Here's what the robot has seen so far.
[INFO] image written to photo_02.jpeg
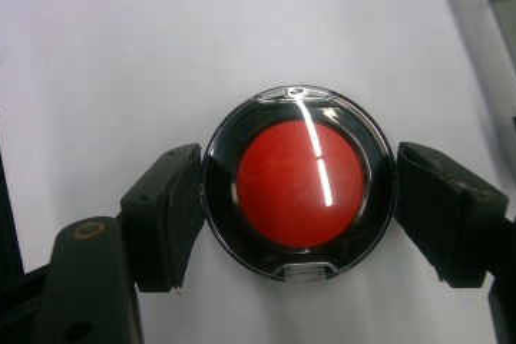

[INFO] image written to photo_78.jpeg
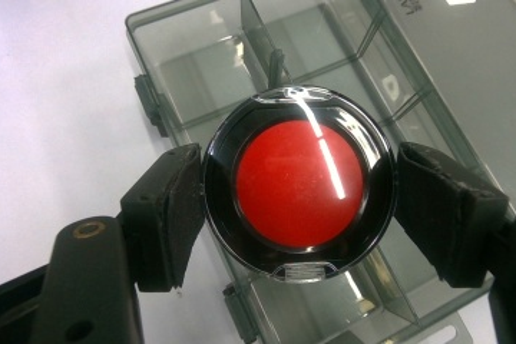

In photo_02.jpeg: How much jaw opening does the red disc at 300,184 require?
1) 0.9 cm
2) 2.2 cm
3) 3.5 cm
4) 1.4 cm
3)
